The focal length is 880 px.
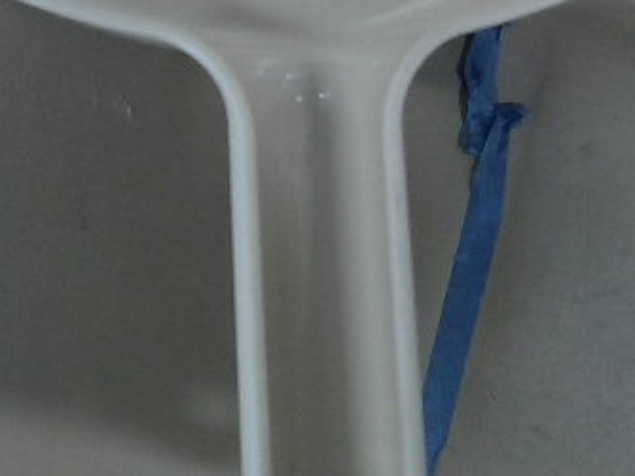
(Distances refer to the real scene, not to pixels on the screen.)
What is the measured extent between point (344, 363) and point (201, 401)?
0.09 meters

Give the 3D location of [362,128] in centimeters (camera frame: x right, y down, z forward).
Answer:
(0.8, -2.0, 16.0)

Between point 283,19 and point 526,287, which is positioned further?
point 526,287

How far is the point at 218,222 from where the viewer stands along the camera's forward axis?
0.761 ft

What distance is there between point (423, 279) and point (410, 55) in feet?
0.30

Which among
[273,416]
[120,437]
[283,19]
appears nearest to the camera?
[273,416]

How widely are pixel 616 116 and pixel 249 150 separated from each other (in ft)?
0.42

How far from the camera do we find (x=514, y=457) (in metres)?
0.25

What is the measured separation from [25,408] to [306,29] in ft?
0.41

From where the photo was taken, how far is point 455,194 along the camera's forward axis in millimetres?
238

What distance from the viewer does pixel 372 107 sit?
160mm

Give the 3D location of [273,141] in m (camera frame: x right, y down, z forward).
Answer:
(-0.008, -0.018, 0.163)

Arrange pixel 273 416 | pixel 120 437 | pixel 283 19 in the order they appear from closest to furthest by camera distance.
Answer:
pixel 273 416 < pixel 283 19 < pixel 120 437

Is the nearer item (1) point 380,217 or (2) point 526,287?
(1) point 380,217

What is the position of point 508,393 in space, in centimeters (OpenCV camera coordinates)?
(5.3, 4.3, 24.6)

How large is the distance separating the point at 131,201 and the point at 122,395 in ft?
0.17

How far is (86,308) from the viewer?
23.0 centimetres

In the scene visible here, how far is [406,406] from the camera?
0.15 meters

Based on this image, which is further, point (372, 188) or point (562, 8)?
point (562, 8)

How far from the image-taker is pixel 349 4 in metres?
0.21

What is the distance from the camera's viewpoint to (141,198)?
22.9 centimetres

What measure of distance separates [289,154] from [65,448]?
11.9cm

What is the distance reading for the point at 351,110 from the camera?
0.16 metres
